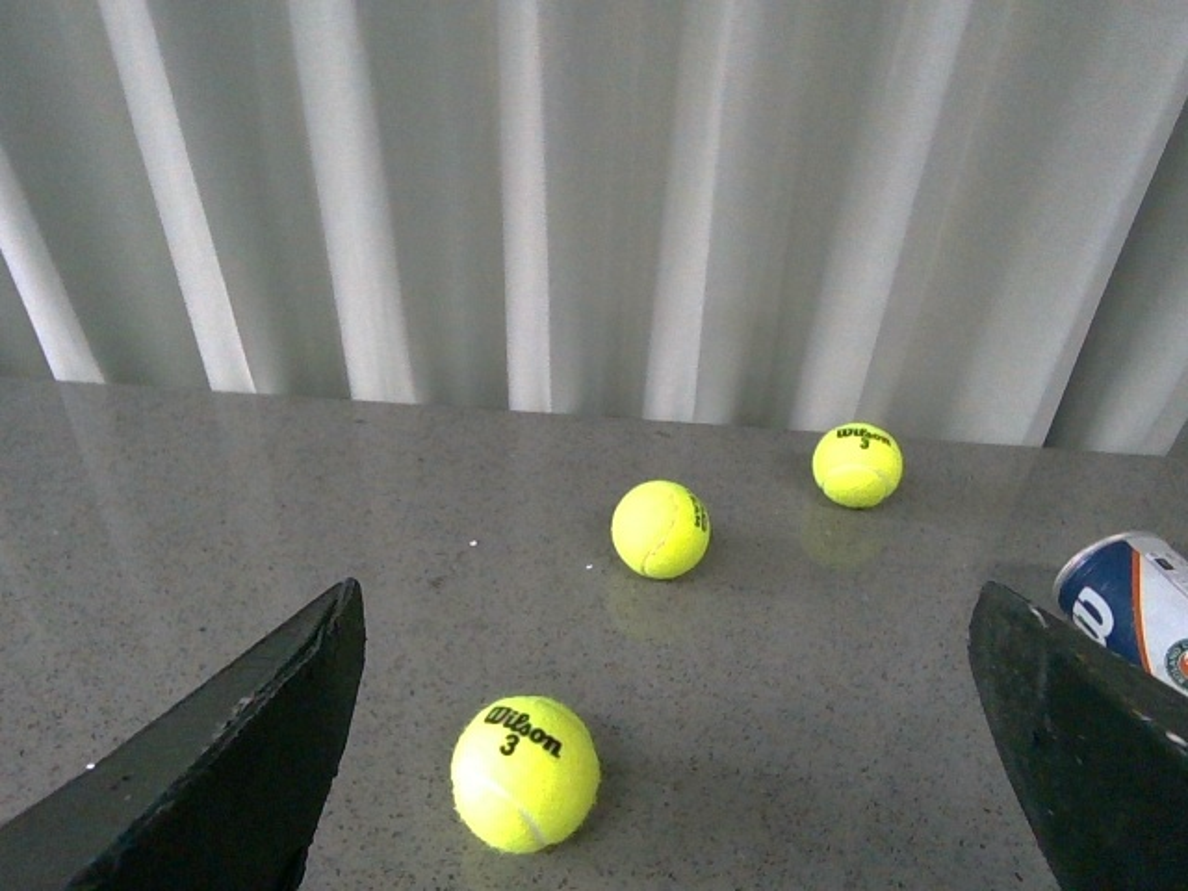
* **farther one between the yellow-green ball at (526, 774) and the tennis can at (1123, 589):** The tennis can
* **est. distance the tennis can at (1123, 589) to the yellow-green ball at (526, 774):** 13 inches
